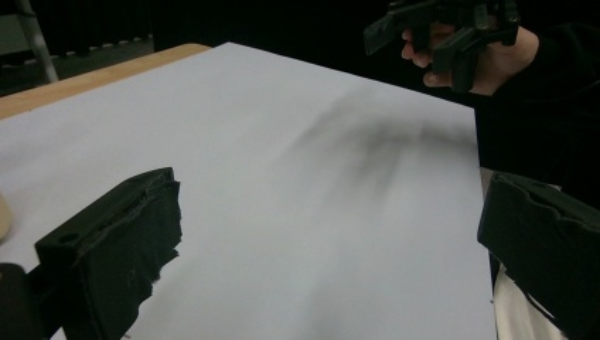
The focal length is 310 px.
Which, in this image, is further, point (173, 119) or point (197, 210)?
point (173, 119)

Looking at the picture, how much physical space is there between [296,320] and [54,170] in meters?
0.26

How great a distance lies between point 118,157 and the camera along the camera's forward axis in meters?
0.30

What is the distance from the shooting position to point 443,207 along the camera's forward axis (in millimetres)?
311

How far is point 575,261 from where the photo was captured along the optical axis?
0.06 m

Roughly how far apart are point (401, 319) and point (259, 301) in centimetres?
9.7

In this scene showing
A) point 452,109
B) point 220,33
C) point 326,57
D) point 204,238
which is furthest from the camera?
point 220,33

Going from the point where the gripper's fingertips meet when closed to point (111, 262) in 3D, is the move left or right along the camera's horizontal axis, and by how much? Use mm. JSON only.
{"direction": "left", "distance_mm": 48}

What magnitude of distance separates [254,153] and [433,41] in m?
0.23

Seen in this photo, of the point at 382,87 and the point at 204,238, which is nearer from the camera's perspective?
the point at 204,238

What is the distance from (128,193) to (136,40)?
2906mm

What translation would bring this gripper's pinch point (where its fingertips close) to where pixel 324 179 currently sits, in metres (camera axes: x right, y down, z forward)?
(0.016, 0.002, 0.208)

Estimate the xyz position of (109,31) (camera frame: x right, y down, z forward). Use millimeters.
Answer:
(-1376, -1001, 2203)

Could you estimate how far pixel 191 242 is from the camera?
23.6 centimetres

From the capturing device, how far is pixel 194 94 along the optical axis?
439 millimetres

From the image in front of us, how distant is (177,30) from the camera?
1.36 metres

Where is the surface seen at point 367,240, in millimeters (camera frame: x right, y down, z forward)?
(57, 60, 263)

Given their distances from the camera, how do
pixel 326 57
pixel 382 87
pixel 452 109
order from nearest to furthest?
1. pixel 452 109
2. pixel 382 87
3. pixel 326 57

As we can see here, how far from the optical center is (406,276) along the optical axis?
0.24 m

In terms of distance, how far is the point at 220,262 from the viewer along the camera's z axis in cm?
22.6

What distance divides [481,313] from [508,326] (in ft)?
0.07

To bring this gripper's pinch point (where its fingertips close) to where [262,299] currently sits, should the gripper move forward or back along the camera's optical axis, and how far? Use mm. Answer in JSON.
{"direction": "forward", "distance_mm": 94}

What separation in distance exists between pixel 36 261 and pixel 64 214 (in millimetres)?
44

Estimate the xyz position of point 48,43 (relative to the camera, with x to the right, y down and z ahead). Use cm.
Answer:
(-156.9, -79.4, 190.4)

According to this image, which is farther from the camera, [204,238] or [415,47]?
[415,47]

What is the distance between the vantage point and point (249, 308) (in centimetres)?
20.1

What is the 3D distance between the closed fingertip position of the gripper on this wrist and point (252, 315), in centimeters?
12.7
